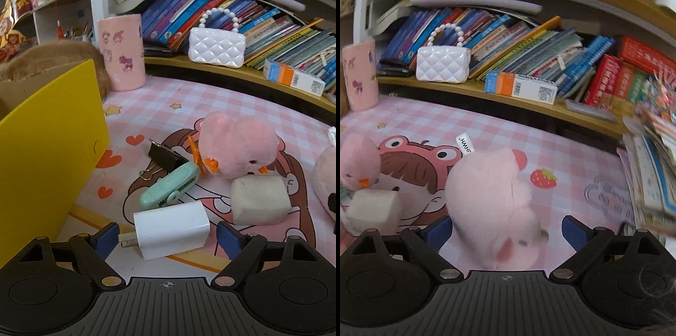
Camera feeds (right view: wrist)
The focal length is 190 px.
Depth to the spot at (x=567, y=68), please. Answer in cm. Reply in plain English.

Estimated at 36.7 cm.

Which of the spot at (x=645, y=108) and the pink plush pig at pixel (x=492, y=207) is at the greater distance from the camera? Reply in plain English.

It would be the spot at (x=645, y=108).

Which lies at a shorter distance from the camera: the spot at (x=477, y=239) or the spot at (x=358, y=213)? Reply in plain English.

That's the spot at (x=477, y=239).

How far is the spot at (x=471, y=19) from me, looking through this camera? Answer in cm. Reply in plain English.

Somewhere near 34.3 cm.

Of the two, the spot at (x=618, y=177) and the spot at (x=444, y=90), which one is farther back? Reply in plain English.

the spot at (x=444, y=90)

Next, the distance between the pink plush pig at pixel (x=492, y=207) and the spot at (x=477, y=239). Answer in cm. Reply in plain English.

About 2.3 cm apart.

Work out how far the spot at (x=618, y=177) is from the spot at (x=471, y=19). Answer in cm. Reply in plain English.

45.7 cm

